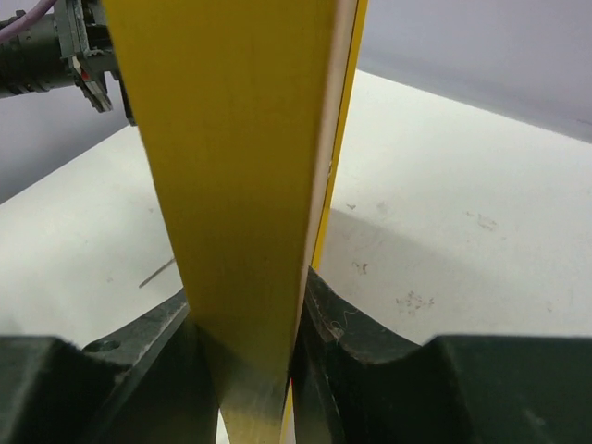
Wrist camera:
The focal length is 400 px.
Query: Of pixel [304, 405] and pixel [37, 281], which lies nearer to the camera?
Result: Pixel [304, 405], it seems.
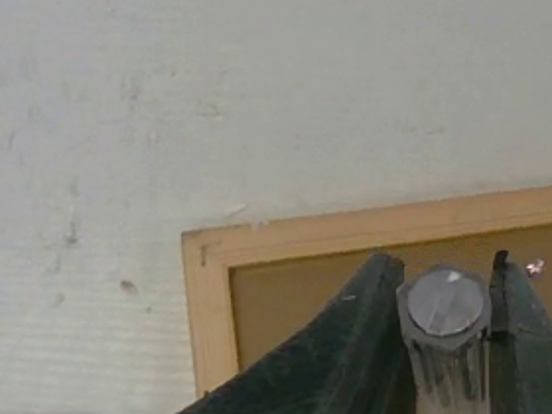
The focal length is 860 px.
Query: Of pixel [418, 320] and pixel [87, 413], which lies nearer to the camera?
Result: Pixel [418, 320], it seems.
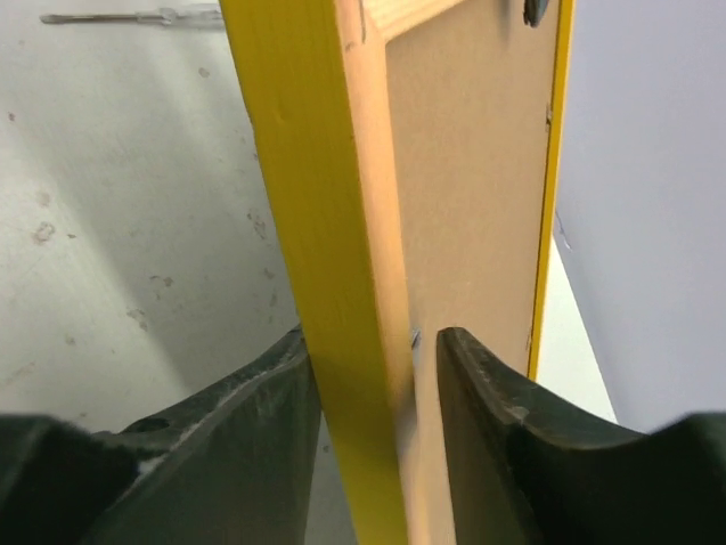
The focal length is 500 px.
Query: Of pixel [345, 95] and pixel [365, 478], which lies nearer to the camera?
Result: Pixel [345, 95], it seems.
